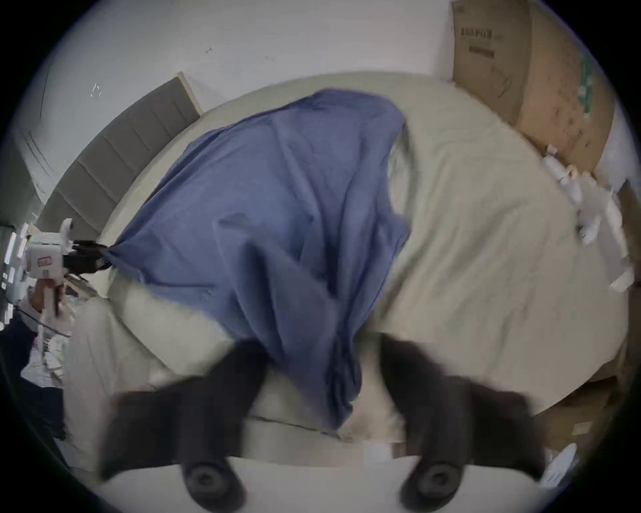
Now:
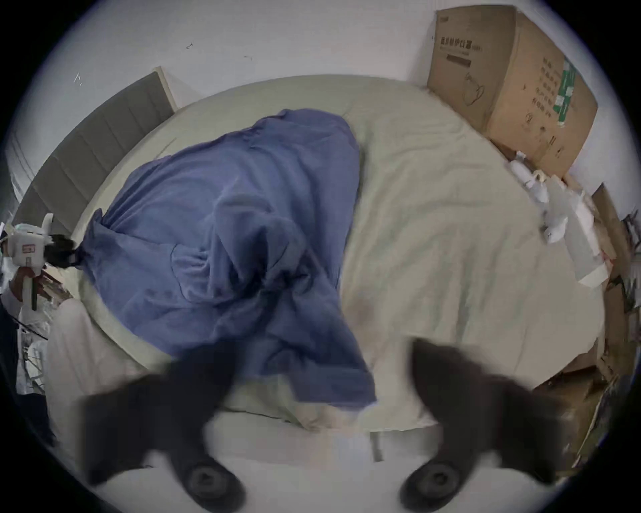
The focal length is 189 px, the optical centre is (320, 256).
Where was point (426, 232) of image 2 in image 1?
[470, 233]
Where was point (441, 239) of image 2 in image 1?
[485, 240]
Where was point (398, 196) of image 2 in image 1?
[440, 194]
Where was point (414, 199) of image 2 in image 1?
[456, 197]
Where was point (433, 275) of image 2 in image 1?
[479, 278]
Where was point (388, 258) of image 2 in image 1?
[433, 260]
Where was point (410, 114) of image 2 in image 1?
[441, 109]
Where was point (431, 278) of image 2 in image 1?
[476, 281]
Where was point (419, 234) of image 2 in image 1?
[463, 235]
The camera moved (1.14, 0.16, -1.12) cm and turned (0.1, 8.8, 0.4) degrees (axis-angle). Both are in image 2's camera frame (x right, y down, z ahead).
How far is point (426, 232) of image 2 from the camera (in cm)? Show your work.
Match in image 1: (470, 233)
Lens distortion: too large to triangulate
Estimated depth ≈ 18.5 cm
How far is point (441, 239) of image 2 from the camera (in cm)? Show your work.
Match in image 1: (485, 240)
Lens distortion: too large to triangulate
Estimated depth ≈ 18.2 cm
